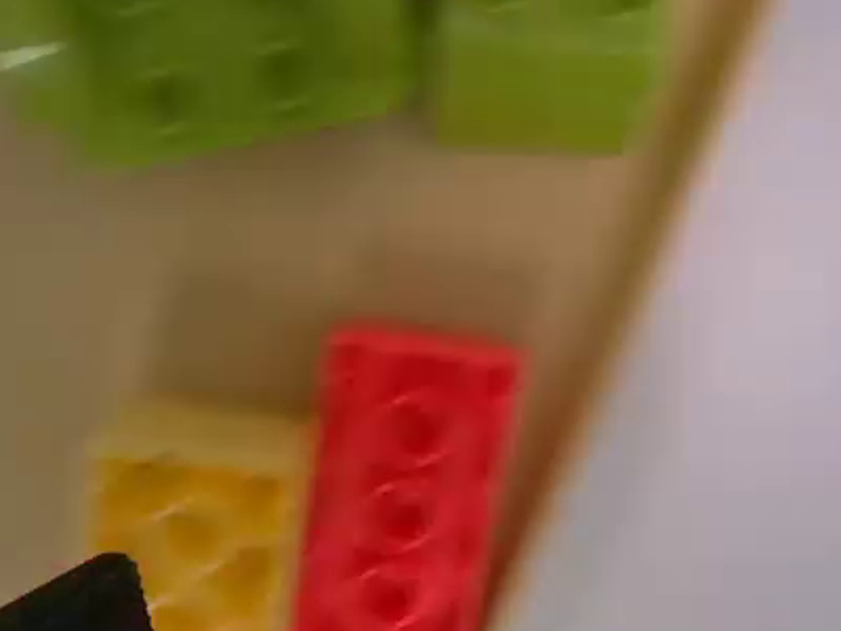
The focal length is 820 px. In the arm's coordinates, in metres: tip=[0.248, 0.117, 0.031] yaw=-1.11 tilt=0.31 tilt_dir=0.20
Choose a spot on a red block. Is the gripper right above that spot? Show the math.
Red block: pixel (408, 499)
Where the gripper would land: (517, 439)
Gap right in the picture ~ -0.021 m
Gap up in the picture ~ -0.010 m
Picture right, in the arm's axes = (cos(yaw), sin(yaw)) = (cos(-1.11), sin(-1.11)) = (0.445, -0.896)
Picture up, in the arm's axes = (-sin(yaw), cos(yaw)) = (0.896, 0.445)
Move = gap right * picture right + gap up * picture up = -0.021 * (0.445, -0.896) + (-0.010) * (0.896, 0.445) = (-0.018, 0.014) m
New position = tip + move = (0.248, 0.117) + (-0.018, 0.014) = (0.230, 0.131) m
Length of the move = sqrt((-0.018)**2 + 0.014**2) = 0.023 m
Lined up (within 0.02 m)? 0.023 >= 0.02, so no
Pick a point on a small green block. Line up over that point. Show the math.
Small green block: pixel (554, 41)
Where the gripper would land: (517, 439)
Gap right in the picture ~ 0.005 m
Gap up in the picture ~ 0.068 m
Picture right, in the arm's axes = (cos(yaw), sin(yaw)) = (cos(-1.11), sin(-1.11)) = (0.445, -0.896)
Picture up, in the arm's axes = (-sin(yaw), cos(yaw)) = (0.896, 0.445)
Move = gap right * picture right + gap up * picture up = 0.005 * (0.445, -0.896) + 0.068 * (0.896, 0.445) = (0.063, 0.026) m
New position = tip + move = (0.248, 0.117) + (0.063, 0.026) = (0.311, 0.143) m
Length of the move = sqrt(0.063**2 + 0.026**2) = 0.068 m
Lined up to begin with (within 0.02 m)? 0.068 >= 0.02, so no
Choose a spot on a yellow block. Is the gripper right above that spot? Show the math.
Yellow block: pixel (196, 575)
Where the gripper would land: (517, 439)
Gap right in the picture ~ -0.054 m
Gap up in the picture ~ -0.016 m
Picture right, in the arm's axes = (cos(yaw), sin(yaw)) = (cos(-1.11), sin(-1.11)) = (0.445, -0.896)
Picture up, in the arm's axes = (-sin(yaw), cos(yaw)) = (0.896, 0.445)
Move = gap right * picture right + gap up * picture up = -0.054 * (0.445, -0.896) + (-0.016) * (0.896, 0.445) = (-0.038, 0.041) m
New position = tip + move = (0.248, 0.117) + (-0.038, 0.041) = (0.210, 0.158) m
Length of the move = sqrt((-0.038)**2 + 0.041**2) = 0.056 m
Lined up (within 0.02 m)? 0.056 >= 0.02, so no
